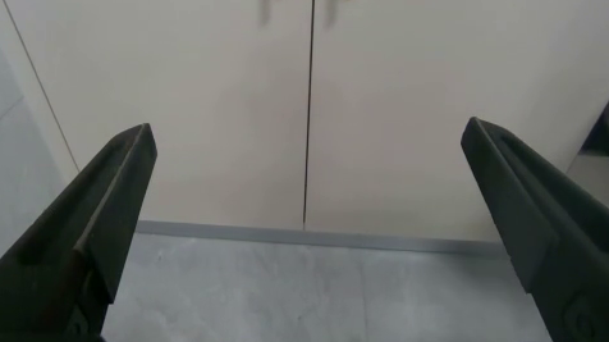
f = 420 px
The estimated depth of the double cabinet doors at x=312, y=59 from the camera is 533 millimetres.
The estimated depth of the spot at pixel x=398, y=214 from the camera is 725 millimetres.
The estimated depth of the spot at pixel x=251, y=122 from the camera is 607 millimetres.
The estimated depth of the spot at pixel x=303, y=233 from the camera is 860 millimetres.
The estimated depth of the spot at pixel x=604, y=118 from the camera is 580 millimetres.
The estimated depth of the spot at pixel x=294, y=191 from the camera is 701 millimetres.
